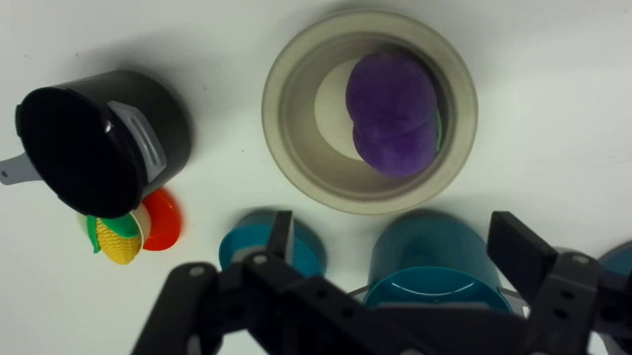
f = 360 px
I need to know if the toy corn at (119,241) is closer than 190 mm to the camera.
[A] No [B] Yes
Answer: A
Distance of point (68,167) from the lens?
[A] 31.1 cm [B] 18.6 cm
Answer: A
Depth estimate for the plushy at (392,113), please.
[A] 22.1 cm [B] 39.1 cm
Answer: A
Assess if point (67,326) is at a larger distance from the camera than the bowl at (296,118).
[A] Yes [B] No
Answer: A
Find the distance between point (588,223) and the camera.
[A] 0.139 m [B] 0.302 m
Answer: B
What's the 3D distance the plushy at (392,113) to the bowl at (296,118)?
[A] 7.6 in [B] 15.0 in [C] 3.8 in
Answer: C
